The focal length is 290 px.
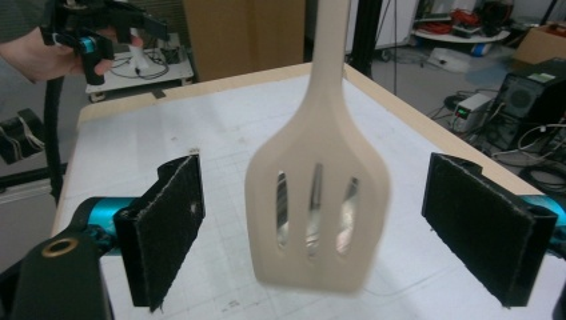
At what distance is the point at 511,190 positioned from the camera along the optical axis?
36.3 centimetres

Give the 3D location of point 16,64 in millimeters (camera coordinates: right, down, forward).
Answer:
(-343, -122, 372)

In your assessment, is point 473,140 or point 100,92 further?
point 100,92

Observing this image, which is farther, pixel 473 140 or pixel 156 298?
pixel 473 140

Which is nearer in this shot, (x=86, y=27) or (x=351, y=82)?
(x=86, y=27)

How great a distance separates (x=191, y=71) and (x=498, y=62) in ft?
7.70

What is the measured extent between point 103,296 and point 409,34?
2.69 m

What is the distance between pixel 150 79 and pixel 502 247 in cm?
220.8

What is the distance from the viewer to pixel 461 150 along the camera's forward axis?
434 millimetres

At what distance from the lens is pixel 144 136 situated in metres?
0.47

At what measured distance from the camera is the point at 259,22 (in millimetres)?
1866

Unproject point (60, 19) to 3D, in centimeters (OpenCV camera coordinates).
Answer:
(-26.1, -16.5, 33.8)

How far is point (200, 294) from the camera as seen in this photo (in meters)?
0.27

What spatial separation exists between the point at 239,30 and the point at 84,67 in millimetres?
1631

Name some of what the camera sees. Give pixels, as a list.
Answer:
- spatula [318, 214]

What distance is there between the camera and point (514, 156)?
137.7 cm

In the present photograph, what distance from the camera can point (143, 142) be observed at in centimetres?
45.5

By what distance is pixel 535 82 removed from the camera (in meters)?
1.22
